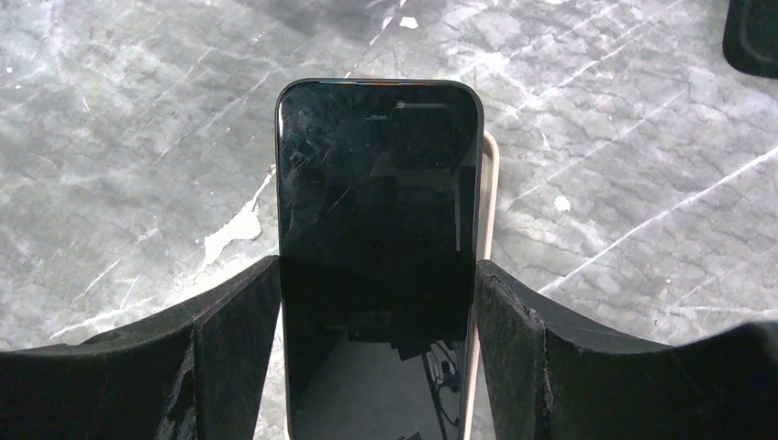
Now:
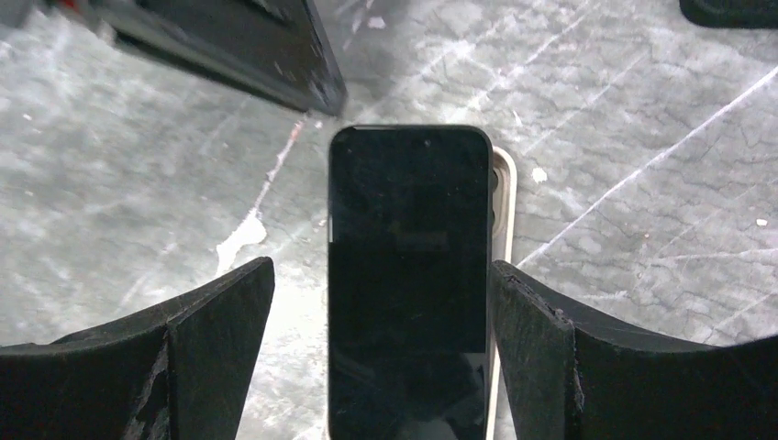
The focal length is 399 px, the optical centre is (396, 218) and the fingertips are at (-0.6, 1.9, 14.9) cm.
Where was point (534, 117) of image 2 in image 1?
[563, 143]
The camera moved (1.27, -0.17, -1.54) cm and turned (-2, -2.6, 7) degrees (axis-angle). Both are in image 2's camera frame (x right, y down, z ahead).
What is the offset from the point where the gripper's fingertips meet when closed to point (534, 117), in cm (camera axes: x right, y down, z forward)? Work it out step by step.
Same point in image 1: (563, 143)
Lens distortion: small
Without the rotation = (563, 143) rotated by (2, 2.6, -7) degrees = (574, 105)
Parallax in x = 574 - 534 = 40 px
Pixels from centre = 574 - 396 = 178 px
Depth = (focal length * move right - pixels from centre * move ahead) / parallax = (399 * 1.27 - 178 * (-1.54)) / 40 = (506.73 - (-274.12)) / 40 = 780.85 / 40 = 19.5 cm
Right of the camera = (x - centre x) * depth / focal length = (534 - 396) * 19.5 / 399 = 6.7 cm
Down from the camera = (y - centre y) * depth / focal length = (117 - 218) * 19.5 / 399 = -4.9 cm
From the fingertips = (right, down, depth) - fingertips = (6.7, -4.9, 19.5) - (-0.6, 1.9, 14.9) = (7.3, -6.8, 4.6) cm
Would closing now pinch that exact spot? no
